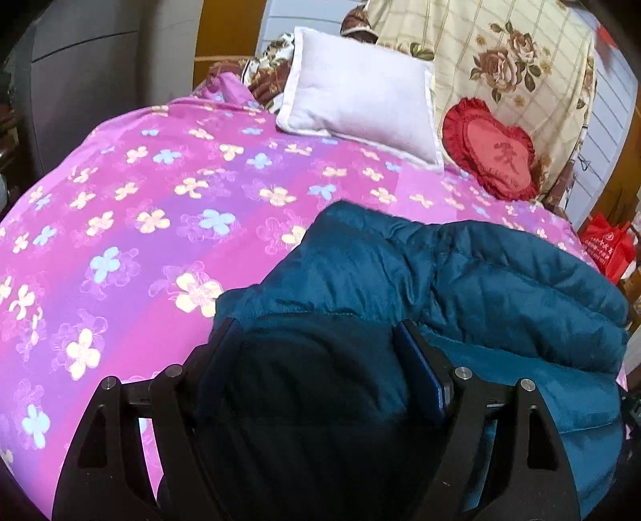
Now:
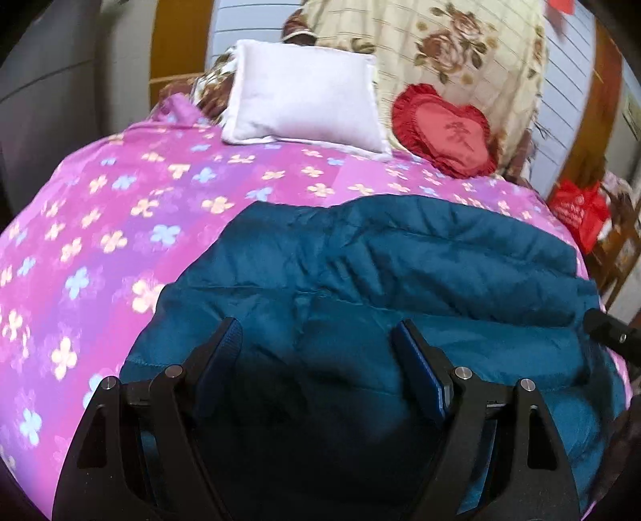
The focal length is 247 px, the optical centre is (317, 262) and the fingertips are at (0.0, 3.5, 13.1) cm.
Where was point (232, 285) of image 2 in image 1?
[329, 311]
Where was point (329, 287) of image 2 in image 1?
[432, 324]
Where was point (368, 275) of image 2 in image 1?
[477, 315]
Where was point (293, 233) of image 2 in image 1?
[395, 251]
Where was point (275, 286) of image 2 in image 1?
[375, 317]
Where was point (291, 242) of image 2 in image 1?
[396, 263]
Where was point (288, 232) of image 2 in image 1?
[389, 249]
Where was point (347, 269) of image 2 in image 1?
[453, 306]
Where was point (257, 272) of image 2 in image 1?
[357, 297]
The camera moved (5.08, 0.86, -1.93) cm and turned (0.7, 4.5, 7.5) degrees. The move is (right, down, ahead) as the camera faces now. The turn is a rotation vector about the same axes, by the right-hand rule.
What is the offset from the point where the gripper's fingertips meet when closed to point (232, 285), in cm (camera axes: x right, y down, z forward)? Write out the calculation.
In image 1: (329, 311)
Lens distortion: small
Without the rotation = (329, 311) rotated by (-0.7, -4.5, -7.5) degrees = (316, 313)
Disparity in x = 316 - 232 = 84 px
Pixels from centre = 316 - 317 = -1 px
Depth = (focal length × move right - pixels from centre × move ahead) / disparity = (247 × 5.08 - (-1) × (-1.93)) / 84 = (1254.76 - 1.93) / 84 = 1252.83 / 84 = 14.9 cm
Right of the camera ≈ -5.4 cm
Down from the camera ≈ 1.4 cm
From the fingertips = (right, down, depth) - fingertips = (-5.4, 1.4, 14.9) - (0.0, 3.5, 13.1) = (-5.4, -2.1, 1.8) cm
Between the fingers? no
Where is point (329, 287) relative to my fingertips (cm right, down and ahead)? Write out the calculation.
In image 1: (432, 324)
Lens distortion: too large to triangulate
Estimated depth ≈ 14.4 cm
Right of the camera = (x - centre x) × depth / focal length = (329 - 317) × 14.4 / 247 = 0.7 cm
Down from the camera = (y - centre y) × depth / focal length = (287 - 262) × 14.4 / 247 = 1.5 cm
From the fingertips = (right, down, depth) - fingertips = (0.7, 1.5, 14.4) - (0.0, 3.5, 13.1) = (0.7, -2.0, 1.3) cm
Between the fingers? no
